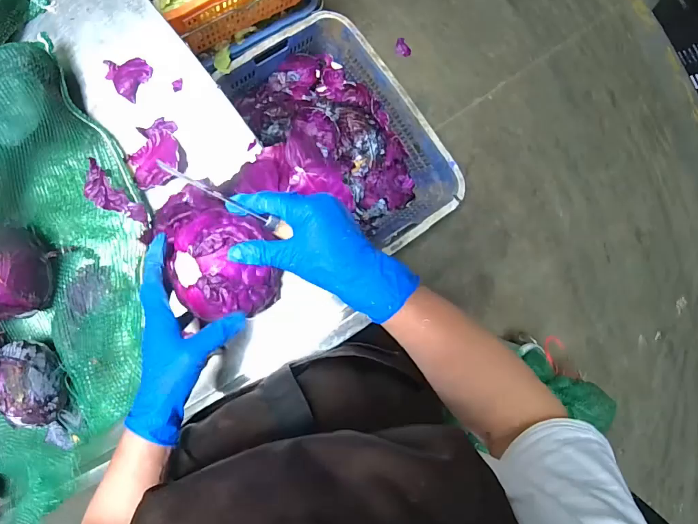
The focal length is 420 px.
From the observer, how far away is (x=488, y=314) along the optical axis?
4.581ft

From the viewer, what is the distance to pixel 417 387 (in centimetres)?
41.3

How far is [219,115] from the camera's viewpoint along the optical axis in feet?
1.551

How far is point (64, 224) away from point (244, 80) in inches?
29.77

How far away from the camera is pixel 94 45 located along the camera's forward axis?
0.443 m

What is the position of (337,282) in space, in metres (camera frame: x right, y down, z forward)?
(-0.010, 0.017, 0.366)

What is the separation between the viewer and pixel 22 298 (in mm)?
367

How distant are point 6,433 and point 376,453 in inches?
21.16

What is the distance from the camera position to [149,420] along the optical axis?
1.042ft

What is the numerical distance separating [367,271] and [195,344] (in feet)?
0.526

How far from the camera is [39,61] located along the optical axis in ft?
1.140

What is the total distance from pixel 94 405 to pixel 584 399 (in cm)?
113.3

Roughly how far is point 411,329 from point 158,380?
0.223 m

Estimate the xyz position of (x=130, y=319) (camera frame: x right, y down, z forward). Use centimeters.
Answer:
(-24.9, 6.8, 43.8)

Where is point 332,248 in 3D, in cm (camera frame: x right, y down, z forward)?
(-1.4, -1.1, 36.1)

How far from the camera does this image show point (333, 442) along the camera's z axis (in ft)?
0.913

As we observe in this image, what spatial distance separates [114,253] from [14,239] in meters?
0.122

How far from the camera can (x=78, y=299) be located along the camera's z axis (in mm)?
425
